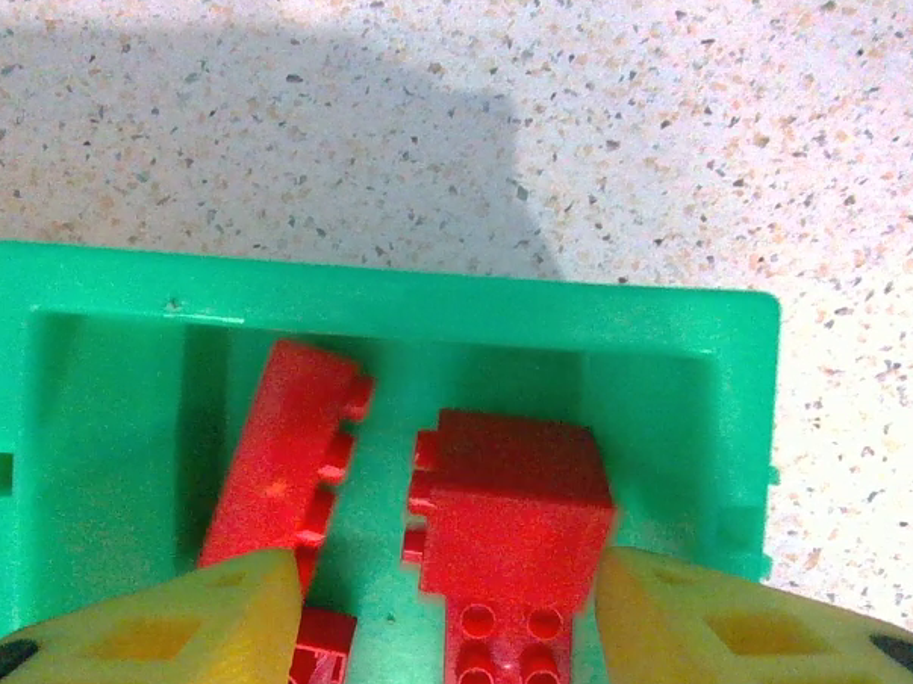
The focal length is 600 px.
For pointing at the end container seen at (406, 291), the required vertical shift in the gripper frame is up.
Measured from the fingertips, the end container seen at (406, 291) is 45 millimeters away.
